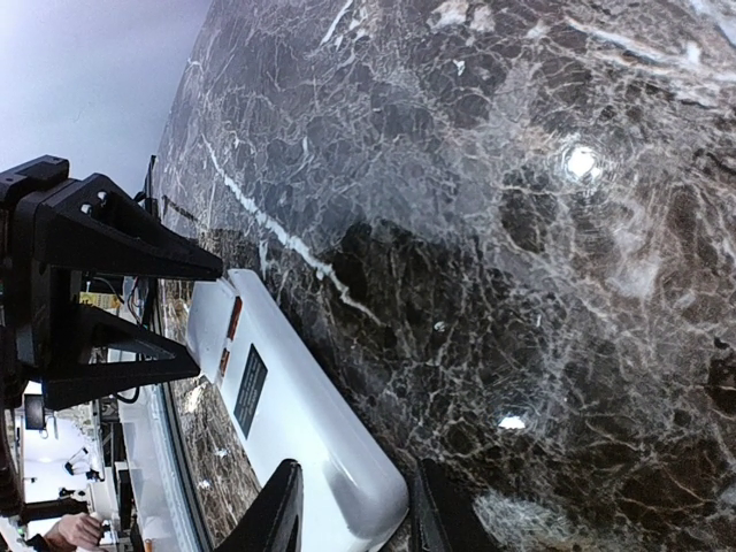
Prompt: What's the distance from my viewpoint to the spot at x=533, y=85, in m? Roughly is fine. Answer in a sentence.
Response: In this image, the depth of the spot at x=533, y=85 is roughly 0.08 meters.

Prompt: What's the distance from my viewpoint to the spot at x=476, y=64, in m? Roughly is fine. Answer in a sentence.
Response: In this image, the depth of the spot at x=476, y=64 is roughly 0.09 meters.

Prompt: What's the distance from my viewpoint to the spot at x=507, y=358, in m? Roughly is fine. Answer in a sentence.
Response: In this image, the depth of the spot at x=507, y=358 is roughly 0.08 meters.

